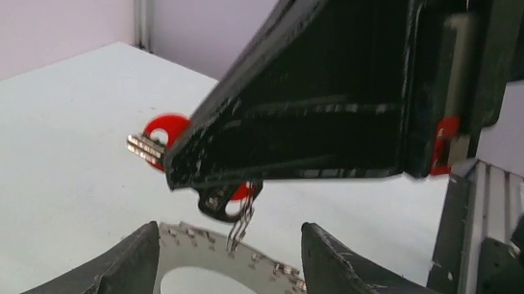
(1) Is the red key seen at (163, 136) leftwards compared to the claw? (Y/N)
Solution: Y
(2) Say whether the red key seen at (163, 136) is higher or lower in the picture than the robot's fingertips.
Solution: higher
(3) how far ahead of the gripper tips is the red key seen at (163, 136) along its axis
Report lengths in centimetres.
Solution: 1.9 centimetres
